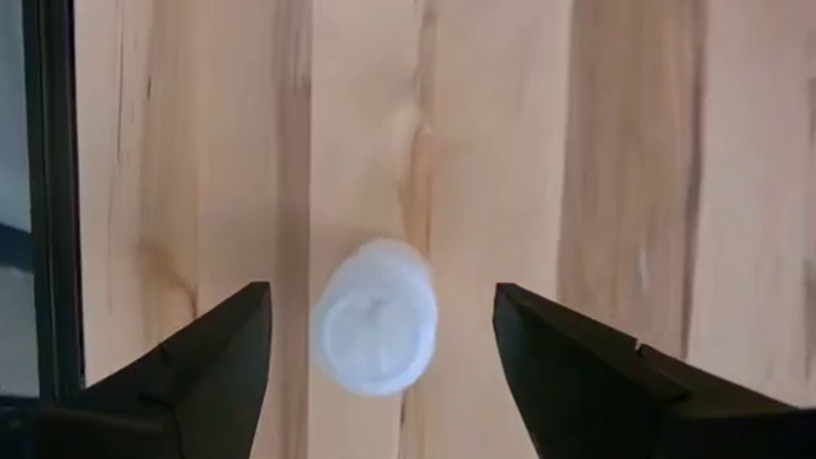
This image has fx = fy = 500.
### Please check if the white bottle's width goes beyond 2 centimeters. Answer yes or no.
Yes.

